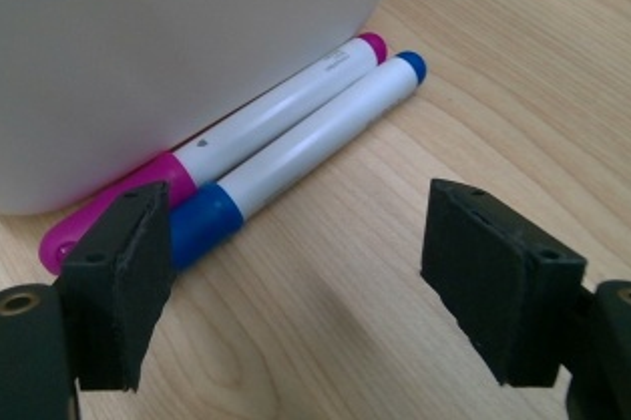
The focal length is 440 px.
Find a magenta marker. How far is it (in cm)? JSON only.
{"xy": [191, 165], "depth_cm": 13.1}
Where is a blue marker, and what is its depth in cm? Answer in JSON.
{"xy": [209, 218], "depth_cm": 12.5}
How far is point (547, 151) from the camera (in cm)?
15.5
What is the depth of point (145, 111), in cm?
11.3
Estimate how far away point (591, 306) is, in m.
0.06
